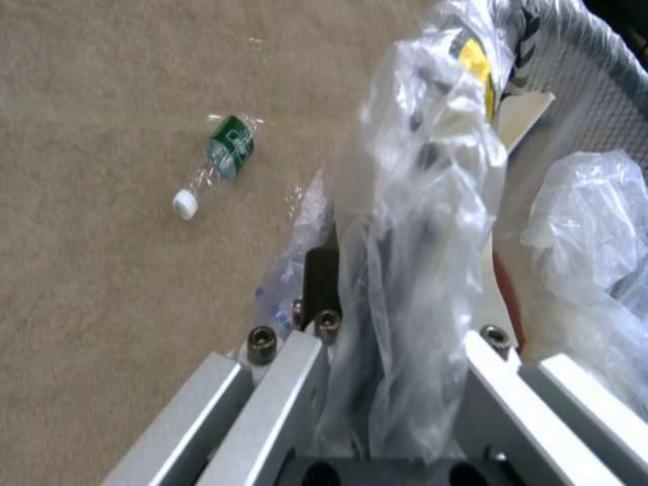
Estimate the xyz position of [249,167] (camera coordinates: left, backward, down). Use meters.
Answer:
(0.123, -0.552, -0.094)

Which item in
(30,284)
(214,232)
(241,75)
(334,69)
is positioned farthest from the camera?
(334,69)

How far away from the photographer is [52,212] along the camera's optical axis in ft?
1.367

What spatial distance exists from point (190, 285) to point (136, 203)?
11.5 cm

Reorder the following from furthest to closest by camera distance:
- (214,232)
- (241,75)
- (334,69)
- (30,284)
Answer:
(334,69) → (241,75) → (214,232) → (30,284)

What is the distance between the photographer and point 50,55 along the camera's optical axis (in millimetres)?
471

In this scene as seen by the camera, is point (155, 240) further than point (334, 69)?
No

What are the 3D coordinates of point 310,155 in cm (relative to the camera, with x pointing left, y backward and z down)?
(2.3, -61.1, -11.9)

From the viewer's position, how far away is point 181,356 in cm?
43.1

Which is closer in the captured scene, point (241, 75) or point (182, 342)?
point (182, 342)

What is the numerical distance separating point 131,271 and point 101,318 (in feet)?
0.180

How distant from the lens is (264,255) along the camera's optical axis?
52.3 cm

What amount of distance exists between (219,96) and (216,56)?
7.1 centimetres

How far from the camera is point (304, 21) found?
747mm

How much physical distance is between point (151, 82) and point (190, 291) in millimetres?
265

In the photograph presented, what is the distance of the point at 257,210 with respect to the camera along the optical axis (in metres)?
0.534

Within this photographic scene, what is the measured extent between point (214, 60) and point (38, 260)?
35.7 cm

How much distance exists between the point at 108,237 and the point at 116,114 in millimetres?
148

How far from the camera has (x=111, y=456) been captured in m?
0.358

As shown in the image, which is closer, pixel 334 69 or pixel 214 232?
pixel 214 232

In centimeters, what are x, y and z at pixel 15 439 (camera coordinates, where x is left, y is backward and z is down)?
(31.4, -33.5, 15.2)

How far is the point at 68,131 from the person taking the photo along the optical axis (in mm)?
451

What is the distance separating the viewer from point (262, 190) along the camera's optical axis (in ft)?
1.799
